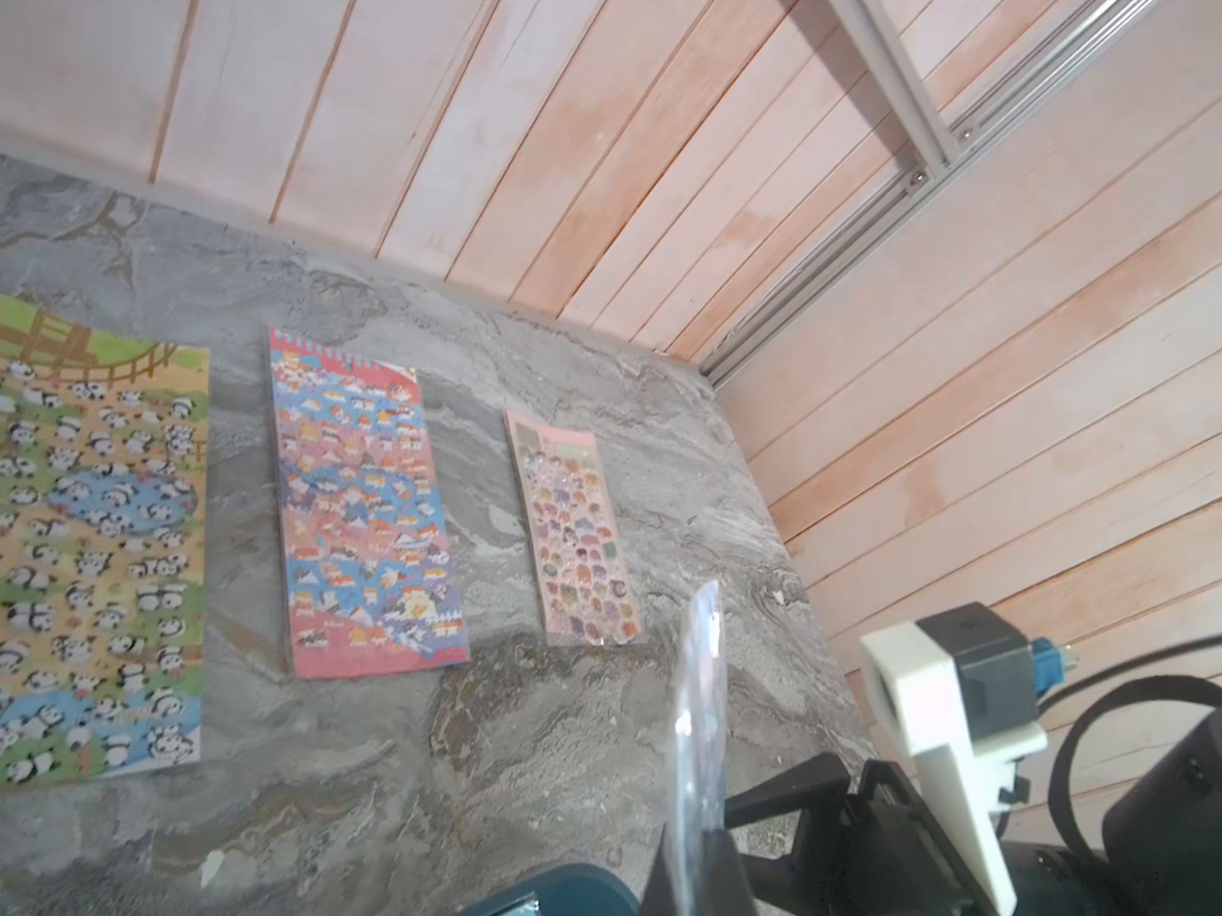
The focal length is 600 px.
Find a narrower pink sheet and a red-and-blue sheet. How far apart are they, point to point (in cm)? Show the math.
Narrower pink sheet: pixel (579, 528), depth ≈ 50.4 cm
Red-and-blue sheet: pixel (366, 519), depth ≈ 37.2 cm
Gap across the image ≈ 10.7 cm
Depth gap = 50.4 - 37.2 = 13.2 cm
Distance = sqrt(gap across the image^2 + depth gap^2) = sqrt(10.7^2 + 13.2^2) = 17.0 cm
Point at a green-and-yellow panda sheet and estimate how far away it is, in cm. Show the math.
Position in the image: (42, 545)
Edge pixels: (28, 785), (38, 308)
Span in the image = sqrt((38 - 28)^2 + (785 - 308)^2) = 477 px
Real span ≈ 21.7 cm
Distance = focal length * real span / span in the image = 600 * 21.7 / 477 = 27.3 cm
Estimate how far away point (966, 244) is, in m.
0.69
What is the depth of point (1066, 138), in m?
0.63
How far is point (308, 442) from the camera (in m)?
0.37
